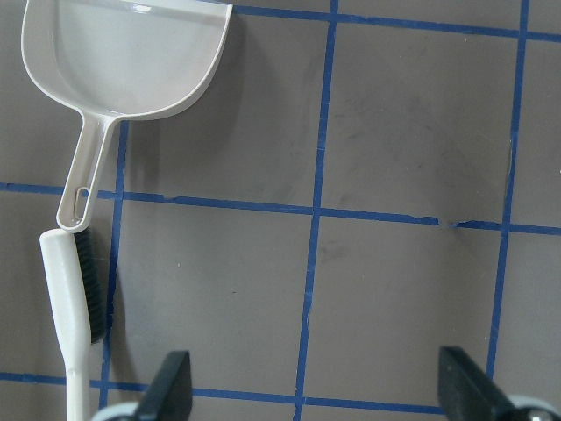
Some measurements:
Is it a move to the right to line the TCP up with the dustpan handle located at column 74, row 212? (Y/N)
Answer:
N
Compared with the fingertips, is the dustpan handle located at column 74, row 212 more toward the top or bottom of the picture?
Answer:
top
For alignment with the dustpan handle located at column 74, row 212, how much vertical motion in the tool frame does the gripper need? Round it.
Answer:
up: 3 centimeters
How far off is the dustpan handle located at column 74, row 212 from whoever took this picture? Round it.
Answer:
approx. 45 centimeters
